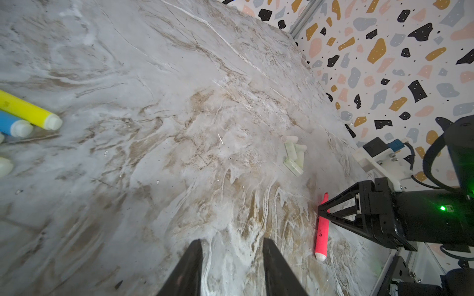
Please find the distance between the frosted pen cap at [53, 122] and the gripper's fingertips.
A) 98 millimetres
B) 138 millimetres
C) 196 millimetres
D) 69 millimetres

C

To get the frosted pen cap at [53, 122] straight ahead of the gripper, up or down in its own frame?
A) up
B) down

A

